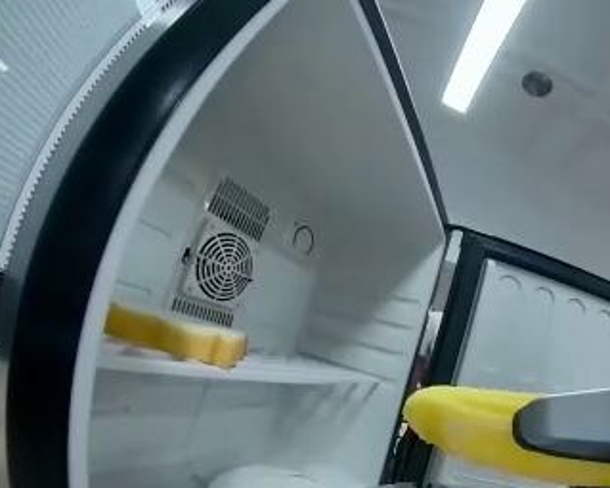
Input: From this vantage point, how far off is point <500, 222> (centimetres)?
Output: Roughly 243 cm.
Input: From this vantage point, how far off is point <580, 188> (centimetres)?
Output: Roughly 211 cm.
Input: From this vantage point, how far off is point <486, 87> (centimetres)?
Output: Roughly 196 cm.
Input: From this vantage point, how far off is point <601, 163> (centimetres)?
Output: Roughly 177 cm.
